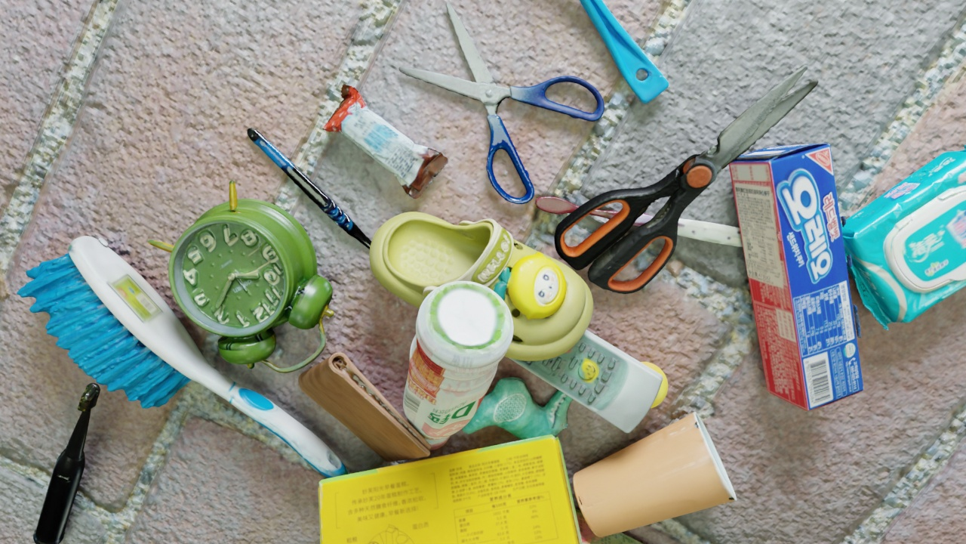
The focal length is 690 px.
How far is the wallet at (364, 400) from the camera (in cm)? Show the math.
Edges: (319, 362), (416, 459)
True size across the view ≈ 11.7 cm
Size in the image = √((416 - 319)² + (459 - 362)²) = 137 px
Distance from the camera = focal length × true size / size in the image = 690 × 11.7 / 137 = 58.9 cm
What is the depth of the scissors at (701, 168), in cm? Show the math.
Edges: (558, 255), (817, 82)
True size across the view ≈ 24.2 cm
Size in the image = √((817 - 558)² + (255 - 82)²) = 311 px
Distance from the camera = focal length × true size / size in the image = 690 × 24.2 / 311 = 53.7 cm
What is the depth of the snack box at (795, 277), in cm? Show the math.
Edges: (778, 145), (820, 406)
True size across the view ≈ 21.0 cm
Size in the image = √((820 - 778)² + (406 - 145)²) = 264 px
Distance from the camera = focal length × true size / size in the image = 690 × 21.0 / 264 = 54.9 cm
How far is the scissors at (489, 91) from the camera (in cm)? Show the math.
Edges: (447, 2), (586, 120)
True size across the view ≈ 14.8 cm
Size in the image = √((586 - 447)² + (120 - 2)²) = 182 px
Distance from the camera = focal length × true size / size in the image = 690 × 14.8 / 182 = 56.1 cm
